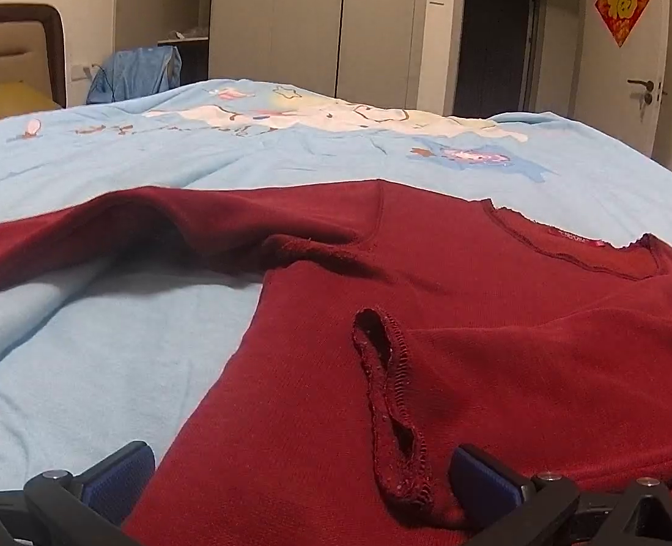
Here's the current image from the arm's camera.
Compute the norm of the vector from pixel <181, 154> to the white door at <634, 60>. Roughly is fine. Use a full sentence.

The estimated distance from the white door at <634, 60> to pixel <181, 154> is 227 centimetres.

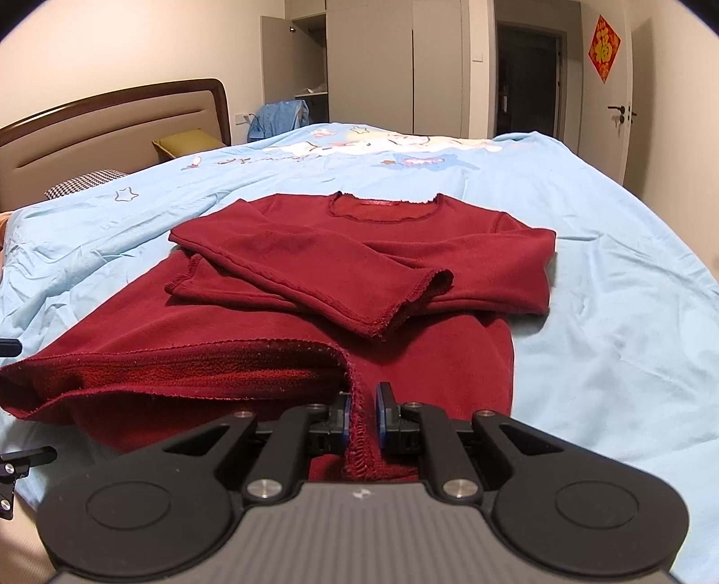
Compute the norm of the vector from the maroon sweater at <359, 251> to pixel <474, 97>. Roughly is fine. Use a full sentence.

The estimated distance from pixel <474, 97> to the maroon sweater at <359, 251> is 273 centimetres.

